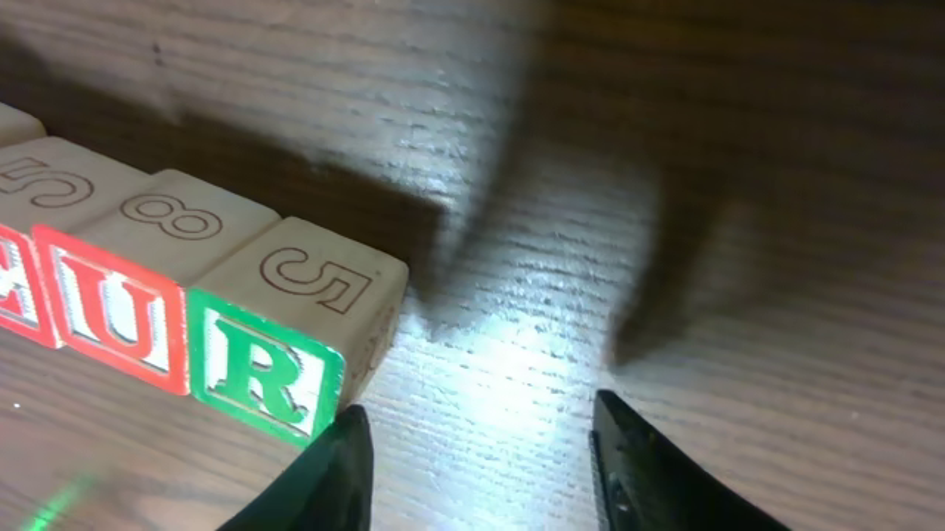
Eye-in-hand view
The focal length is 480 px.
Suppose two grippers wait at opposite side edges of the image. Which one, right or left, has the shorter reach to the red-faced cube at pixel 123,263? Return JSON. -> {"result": "left"}
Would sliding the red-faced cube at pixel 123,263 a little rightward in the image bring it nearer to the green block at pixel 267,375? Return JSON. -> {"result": "yes"}
